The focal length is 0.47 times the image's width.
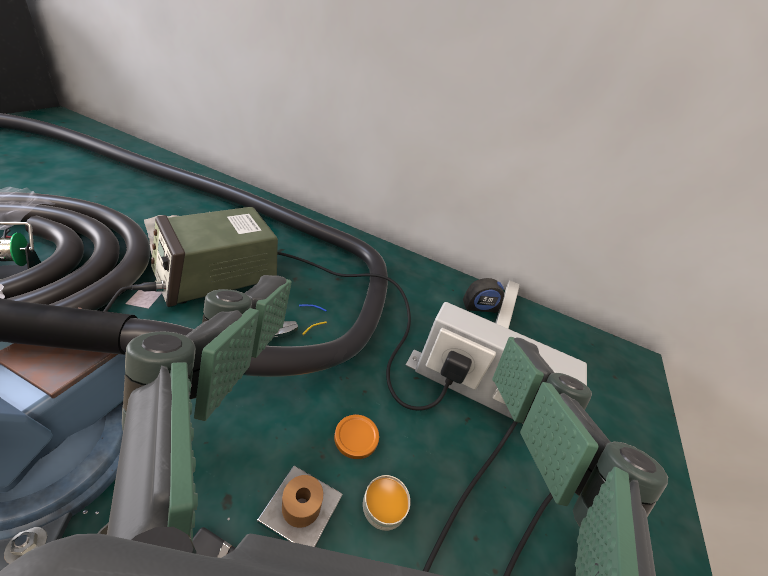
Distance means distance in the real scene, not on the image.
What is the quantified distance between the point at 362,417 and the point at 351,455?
2.23 inches

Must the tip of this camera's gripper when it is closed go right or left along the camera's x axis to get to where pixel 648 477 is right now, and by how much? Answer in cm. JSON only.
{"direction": "right", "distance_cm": 6.5}

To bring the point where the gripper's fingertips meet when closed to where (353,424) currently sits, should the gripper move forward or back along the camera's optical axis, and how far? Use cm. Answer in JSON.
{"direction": "forward", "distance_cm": 35.4}

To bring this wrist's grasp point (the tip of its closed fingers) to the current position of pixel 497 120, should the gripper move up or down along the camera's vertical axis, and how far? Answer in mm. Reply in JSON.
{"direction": "up", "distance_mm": 337}

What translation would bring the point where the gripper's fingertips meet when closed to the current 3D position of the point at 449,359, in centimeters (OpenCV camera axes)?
(8.8, 7.7, 36.5)

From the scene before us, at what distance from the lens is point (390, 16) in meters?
0.688

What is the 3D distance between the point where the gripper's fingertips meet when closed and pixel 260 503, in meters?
0.375

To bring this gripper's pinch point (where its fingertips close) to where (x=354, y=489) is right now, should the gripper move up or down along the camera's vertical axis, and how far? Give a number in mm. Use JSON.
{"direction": "down", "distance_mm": 223}

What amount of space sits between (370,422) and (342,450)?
56mm

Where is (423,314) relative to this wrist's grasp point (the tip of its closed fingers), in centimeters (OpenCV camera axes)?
(7.2, 2.7, 57.0)

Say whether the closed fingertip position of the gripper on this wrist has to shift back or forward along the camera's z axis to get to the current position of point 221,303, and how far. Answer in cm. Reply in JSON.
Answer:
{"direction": "back", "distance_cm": 3.7}

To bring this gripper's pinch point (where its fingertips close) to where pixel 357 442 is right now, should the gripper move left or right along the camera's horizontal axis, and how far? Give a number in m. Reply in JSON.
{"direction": "left", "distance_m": 0.040}

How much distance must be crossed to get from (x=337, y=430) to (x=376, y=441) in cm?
5.5

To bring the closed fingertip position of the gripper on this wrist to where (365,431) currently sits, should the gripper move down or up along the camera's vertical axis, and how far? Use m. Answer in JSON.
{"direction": "down", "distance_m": 0.172}

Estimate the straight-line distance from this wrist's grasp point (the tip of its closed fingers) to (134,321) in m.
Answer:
0.355

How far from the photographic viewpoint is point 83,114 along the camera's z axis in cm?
116.2

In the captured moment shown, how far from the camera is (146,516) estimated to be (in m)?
0.062

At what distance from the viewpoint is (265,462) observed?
468mm

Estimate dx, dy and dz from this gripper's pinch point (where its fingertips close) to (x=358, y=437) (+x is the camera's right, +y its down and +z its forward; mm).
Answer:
(-39, 177, 341)

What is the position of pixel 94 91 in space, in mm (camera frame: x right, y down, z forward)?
(-838, -569, 1092)
